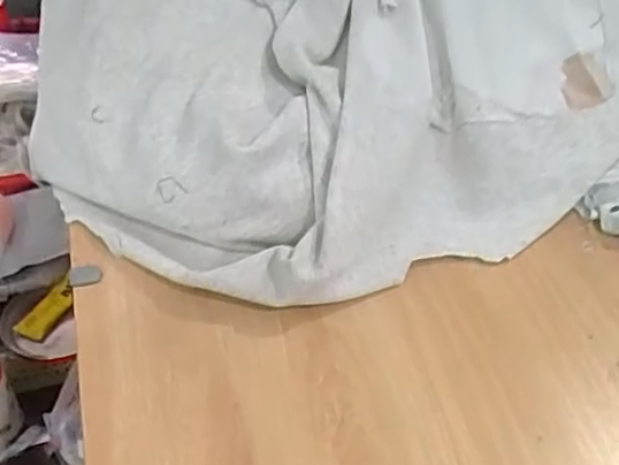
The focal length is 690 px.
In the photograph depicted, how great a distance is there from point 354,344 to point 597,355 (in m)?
0.184

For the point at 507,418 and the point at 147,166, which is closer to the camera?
the point at 507,418

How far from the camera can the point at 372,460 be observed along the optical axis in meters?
0.432

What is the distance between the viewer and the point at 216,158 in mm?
540

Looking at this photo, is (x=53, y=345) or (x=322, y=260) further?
(x=53, y=345)

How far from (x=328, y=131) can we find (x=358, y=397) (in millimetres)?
211

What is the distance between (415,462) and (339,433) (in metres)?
0.054

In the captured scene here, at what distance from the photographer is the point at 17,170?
97.3 centimetres

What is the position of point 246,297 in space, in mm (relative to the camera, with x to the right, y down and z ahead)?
(-47, 50, 517)

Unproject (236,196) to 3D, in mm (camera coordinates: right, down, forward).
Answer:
(-55, -26, 532)

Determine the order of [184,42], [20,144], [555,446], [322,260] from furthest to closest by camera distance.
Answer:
[20,144]
[184,42]
[322,260]
[555,446]

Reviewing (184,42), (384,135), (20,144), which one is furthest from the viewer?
(20,144)

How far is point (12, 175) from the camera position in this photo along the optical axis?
0.971 metres

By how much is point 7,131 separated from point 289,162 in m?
0.568

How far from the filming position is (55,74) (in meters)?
0.672

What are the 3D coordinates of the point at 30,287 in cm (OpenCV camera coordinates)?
(-34.0, 6.9, 85.5)

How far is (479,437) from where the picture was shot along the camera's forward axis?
0.441 meters

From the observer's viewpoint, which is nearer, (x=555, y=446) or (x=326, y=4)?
(x=555, y=446)

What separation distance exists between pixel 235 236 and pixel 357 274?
10.1 cm

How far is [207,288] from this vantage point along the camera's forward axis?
52.4 centimetres

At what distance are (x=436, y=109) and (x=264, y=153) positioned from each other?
0.166 m

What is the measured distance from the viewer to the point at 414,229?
1.886 feet

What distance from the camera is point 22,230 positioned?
88.0 centimetres
